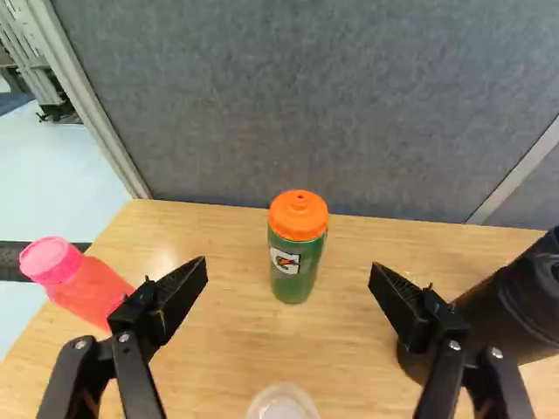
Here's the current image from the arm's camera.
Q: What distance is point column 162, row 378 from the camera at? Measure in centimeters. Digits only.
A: 29.2
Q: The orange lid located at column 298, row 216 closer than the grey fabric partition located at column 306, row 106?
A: Yes
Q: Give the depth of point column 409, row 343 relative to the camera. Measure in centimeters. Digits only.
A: 12.2
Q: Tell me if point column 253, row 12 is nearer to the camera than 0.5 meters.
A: Yes
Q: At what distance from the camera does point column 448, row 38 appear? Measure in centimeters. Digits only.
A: 28.5
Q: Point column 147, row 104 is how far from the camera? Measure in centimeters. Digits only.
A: 38.8
